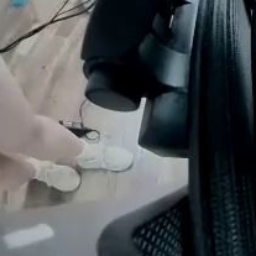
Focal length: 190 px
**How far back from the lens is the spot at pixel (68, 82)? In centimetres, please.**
Depth: 107.5 cm.

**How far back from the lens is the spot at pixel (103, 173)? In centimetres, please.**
Depth: 93.5 cm.

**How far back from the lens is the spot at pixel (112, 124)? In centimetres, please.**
Depth: 99.5 cm.

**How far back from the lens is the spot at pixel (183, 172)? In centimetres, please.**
Depth: 91.0 cm.

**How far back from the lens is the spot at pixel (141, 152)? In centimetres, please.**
Depth: 94.8 cm.

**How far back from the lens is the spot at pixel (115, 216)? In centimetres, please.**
Depth: 87.8 cm.

